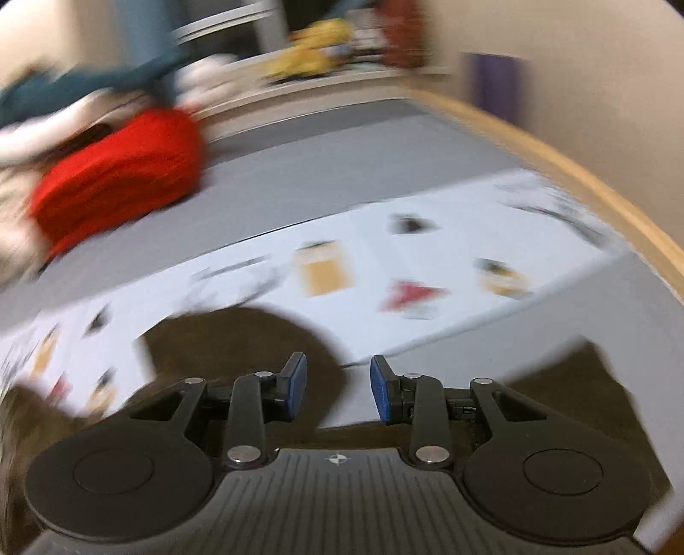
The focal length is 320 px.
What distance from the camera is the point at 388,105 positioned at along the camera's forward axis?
1.062m

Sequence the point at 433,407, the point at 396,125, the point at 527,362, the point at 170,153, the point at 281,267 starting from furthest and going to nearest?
the point at 396,125 > the point at 170,153 > the point at 281,267 > the point at 527,362 > the point at 433,407

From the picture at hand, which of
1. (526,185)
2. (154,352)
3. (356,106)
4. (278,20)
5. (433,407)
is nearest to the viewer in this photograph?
(433,407)

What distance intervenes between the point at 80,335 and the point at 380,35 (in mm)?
1463

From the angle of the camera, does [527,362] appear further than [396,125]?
No

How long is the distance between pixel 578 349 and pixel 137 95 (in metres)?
1.217

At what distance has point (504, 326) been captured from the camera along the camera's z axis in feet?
1.123

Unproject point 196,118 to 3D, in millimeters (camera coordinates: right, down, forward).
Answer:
(-540, -639, 1008)

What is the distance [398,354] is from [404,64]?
1189mm

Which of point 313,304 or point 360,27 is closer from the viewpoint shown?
point 313,304

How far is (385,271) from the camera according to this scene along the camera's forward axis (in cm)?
43.7

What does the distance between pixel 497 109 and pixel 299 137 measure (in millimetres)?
729

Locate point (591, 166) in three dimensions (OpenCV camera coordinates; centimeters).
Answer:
(81.5, -38.9, 74.7)

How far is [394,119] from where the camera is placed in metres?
0.929

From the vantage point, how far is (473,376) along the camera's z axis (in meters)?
0.307

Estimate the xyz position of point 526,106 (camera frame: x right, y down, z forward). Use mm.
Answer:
(713, -690, 930)

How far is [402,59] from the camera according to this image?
1025 millimetres

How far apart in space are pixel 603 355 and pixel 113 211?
1056mm

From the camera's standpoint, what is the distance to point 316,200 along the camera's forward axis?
0.603 metres

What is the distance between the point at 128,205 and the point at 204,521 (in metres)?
0.893

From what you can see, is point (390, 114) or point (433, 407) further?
point (390, 114)

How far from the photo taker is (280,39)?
151.3 cm

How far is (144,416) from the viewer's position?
0.068m
